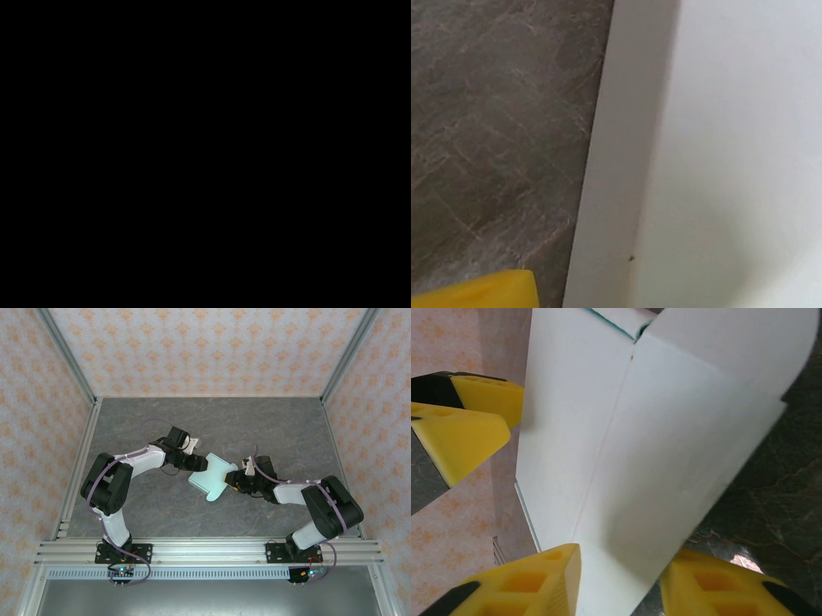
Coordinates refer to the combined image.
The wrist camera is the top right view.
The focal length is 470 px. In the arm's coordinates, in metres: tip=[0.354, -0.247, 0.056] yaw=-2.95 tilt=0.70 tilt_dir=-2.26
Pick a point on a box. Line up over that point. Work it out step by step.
Box: at (804, 164)
Going straight down, the gripper lands at: (681, 290)
Gap right in the image ≈ 0.034 m
Gap up in the image ≈ 0.022 m
Image right, in the arm's axes = (cos(yaw), sin(yaw)) = (cos(-2.95), sin(-2.95)) = (-0.982, -0.190)
Image up, in the arm's axes = (-sin(yaw), cos(yaw)) = (0.190, -0.982)
Move = gap right × image right + gap up × image up = 0.034 × (-0.982, -0.190) + 0.022 × (0.190, -0.982) = (-0.029, -0.028) m
New position = tip + move = (0.354, -0.247) + (-0.029, -0.028) = (0.325, -0.275) m
Length of the move = √((-0.029)² + (-0.028)²) = 0.040 m
Lined up before the move (within 0.02 m)? 0.040 ≥ 0.02, so no
